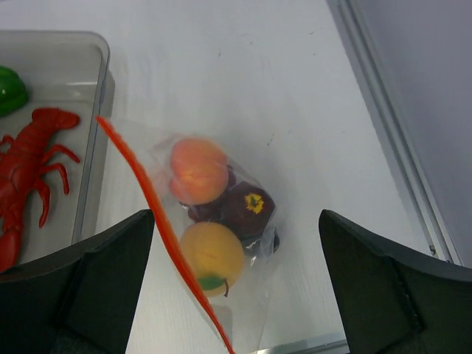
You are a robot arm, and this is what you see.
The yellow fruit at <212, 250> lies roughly 0.167 meters from the fingertips.
